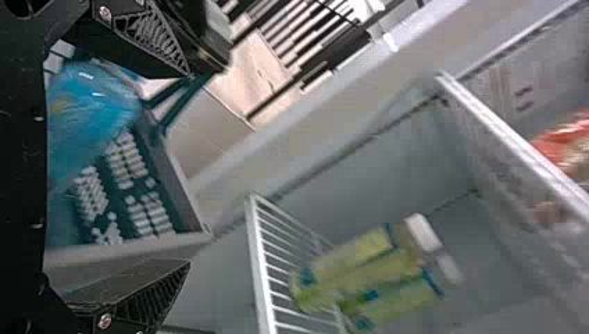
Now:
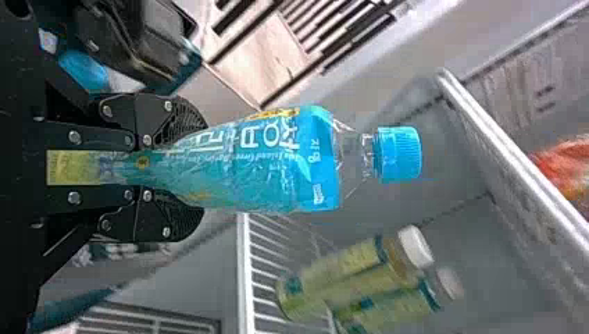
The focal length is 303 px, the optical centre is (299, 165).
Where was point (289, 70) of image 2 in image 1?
[271, 83]
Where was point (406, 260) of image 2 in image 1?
[416, 246]
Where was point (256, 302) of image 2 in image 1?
[273, 296]
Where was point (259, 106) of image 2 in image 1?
[245, 117]
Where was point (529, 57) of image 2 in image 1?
[510, 61]
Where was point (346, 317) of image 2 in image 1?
[353, 311]
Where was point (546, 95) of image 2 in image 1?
[525, 95]
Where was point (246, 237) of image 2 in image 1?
[257, 234]
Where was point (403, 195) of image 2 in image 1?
[399, 193]
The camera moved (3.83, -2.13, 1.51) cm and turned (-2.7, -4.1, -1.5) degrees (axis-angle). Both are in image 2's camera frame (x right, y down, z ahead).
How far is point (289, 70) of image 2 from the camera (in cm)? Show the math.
Same point in image 1: (271, 83)
Lens distortion: small
Corrected for the turn = (271, 83) rotated by (2.7, 4.1, 1.5) degrees = (295, 67)
Disparity in x = 295 - 289 = 6 px, too small to triangulate
Depth by eye ≈ 211.1 cm
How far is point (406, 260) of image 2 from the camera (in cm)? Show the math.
Same point in image 1: (416, 246)
Lens distortion: small
Corrected for the turn = (416, 246) rotated by (2.7, 4.1, 1.5) degrees = (438, 236)
Disparity in x = 438 - 406 = 32 px
Pixels from centre = 438 - 299 = 139 px
Depth = (focal length × move right - pixels from centre × move ahead) / disparity = (303 × 3.83 - 139 × 1.51) / 32 = (1160.49 - 209.89) / 32 = 950.6 / 32 = 29.7 cm
